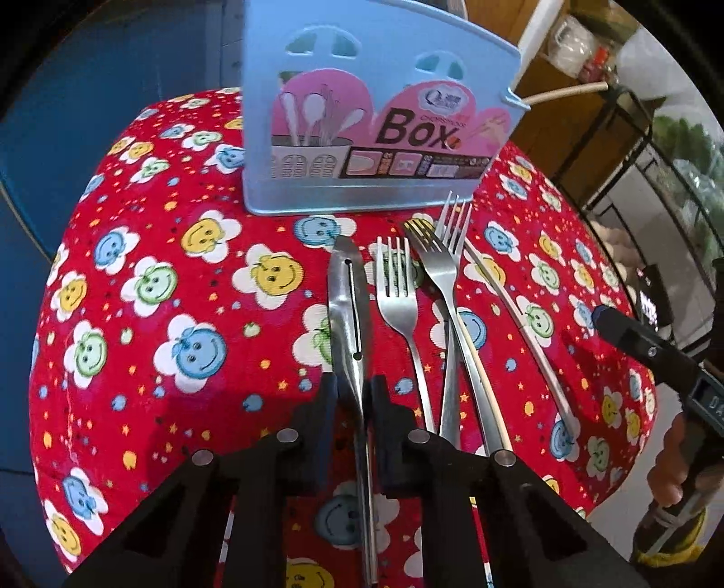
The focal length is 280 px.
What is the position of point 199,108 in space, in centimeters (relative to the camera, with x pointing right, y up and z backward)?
(-18.8, 24.1, -23.0)

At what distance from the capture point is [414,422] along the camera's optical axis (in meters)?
0.09

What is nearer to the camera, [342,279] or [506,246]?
[342,279]

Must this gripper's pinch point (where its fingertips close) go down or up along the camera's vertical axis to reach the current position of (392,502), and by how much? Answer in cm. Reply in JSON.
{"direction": "down", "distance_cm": 5.4}

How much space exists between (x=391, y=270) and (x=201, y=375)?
11.9 centimetres

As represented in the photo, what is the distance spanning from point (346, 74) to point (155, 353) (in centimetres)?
16.4

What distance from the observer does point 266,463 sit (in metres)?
0.07

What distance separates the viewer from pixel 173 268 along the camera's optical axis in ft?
0.45

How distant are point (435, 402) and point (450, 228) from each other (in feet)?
0.43

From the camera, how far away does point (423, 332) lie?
15.1 cm

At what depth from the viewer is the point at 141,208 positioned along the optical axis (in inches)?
5.90

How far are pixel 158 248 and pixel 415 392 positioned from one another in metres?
0.17

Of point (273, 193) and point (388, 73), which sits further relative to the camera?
point (273, 193)

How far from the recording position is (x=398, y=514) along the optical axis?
10.4 cm

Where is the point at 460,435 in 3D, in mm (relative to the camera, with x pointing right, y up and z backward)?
(54, -65, -127)

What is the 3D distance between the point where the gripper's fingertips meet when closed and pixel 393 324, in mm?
39

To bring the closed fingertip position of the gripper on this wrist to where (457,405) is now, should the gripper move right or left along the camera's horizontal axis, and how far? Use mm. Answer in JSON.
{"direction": "right", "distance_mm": 54}

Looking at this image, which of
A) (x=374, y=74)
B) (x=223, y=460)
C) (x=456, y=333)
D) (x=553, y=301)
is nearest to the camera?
(x=223, y=460)

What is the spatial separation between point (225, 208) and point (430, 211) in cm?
15.0

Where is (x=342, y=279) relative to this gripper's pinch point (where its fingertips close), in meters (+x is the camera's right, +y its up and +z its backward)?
(-0.007, 0.050, -0.014)

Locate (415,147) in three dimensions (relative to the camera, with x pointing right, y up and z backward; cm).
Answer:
(3.6, 9.9, -14.7)

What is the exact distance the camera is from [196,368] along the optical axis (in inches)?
4.62

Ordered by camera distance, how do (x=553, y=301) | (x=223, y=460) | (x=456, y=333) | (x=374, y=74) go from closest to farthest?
1. (x=223, y=460)
2. (x=374, y=74)
3. (x=456, y=333)
4. (x=553, y=301)

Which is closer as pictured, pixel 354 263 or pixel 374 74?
pixel 374 74

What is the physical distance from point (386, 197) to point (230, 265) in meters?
0.11

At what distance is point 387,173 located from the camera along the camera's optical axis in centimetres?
16.2

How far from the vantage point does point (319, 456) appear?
0.243 feet
